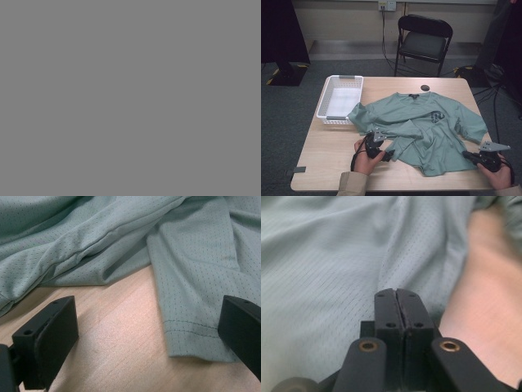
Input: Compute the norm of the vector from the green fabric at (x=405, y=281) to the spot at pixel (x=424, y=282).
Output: 16 millimetres
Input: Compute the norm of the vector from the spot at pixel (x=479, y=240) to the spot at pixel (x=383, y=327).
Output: 126 millimetres
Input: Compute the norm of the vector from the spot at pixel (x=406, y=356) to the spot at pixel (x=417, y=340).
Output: 6 millimetres
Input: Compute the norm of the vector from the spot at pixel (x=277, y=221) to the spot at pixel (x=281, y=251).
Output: 33 millimetres
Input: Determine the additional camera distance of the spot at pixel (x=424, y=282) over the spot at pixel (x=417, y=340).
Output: By about 56 millimetres.
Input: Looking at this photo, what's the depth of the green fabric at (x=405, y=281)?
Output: 122 millimetres.
